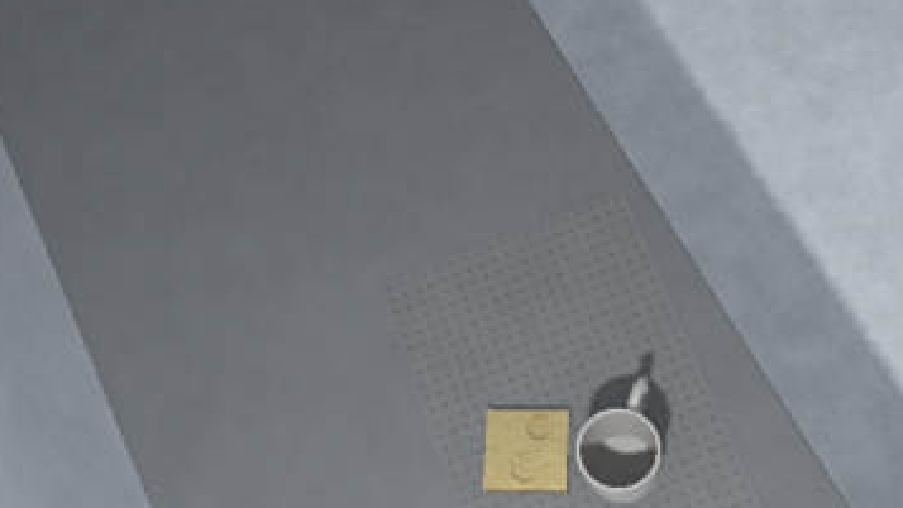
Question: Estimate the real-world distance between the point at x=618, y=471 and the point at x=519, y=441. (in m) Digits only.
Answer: 0.10

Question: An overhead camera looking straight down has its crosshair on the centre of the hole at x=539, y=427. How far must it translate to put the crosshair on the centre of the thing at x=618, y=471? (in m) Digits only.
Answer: 0.09

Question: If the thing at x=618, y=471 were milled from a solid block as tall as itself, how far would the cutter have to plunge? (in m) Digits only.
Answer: 0.08

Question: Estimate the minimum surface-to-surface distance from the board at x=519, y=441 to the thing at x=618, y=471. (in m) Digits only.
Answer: 0.02

